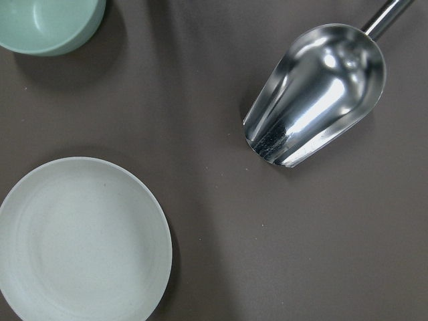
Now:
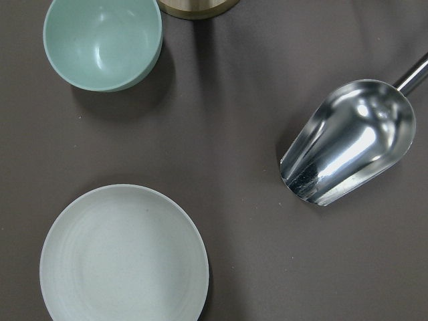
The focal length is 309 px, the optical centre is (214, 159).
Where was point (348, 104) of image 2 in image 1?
[314, 55]
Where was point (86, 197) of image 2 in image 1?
[36, 174]
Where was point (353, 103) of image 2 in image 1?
[319, 53]
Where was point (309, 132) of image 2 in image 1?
[272, 88]
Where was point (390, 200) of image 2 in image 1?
[364, 158]
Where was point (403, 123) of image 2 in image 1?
[373, 71]
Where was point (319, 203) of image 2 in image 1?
[286, 165]
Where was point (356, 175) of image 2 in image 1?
[325, 132]
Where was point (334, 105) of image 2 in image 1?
[298, 56]
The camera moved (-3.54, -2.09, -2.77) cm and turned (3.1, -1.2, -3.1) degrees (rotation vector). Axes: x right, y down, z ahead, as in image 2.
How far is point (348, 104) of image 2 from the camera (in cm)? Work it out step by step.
Match in image 1: (314, 55)
Lens distortion: small
Corrected for the turn = (314, 55) rotated by (-3.1, 1.2, 3.1) degrees = (325, 78)
Disparity in y = 78 - 104 = -26 px
Pixels from centre = 78 - 159 = -81 px
Depth = (focal length * move down - pixels from centre * move ahead) / disparity = (309 * (-2.09) - (-81) * (-2.77)) / (-26) = (-645.81 - 224.37) / (-26) = -870.18 / (-26) = 33.5 cm
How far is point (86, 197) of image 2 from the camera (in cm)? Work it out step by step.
Match in image 1: (36, 174)
Lens distortion: small
Corrected for the turn = (36, 174) rotated by (-3.1, 1.2, 3.1) degrees = (43, 181)
Disparity in x = 43 - 86 = -43 px
Pixels from centre = 43 - 214 = -171 px
Depth = (focal length * move right - pixels from centre * move ahead) / disparity = (309 * (-3.54) - (-171) * (-2.77)) / (-43) = (-1093.86 - 473.67) / (-43) = -1567.53 / (-43) = 36.5 cm
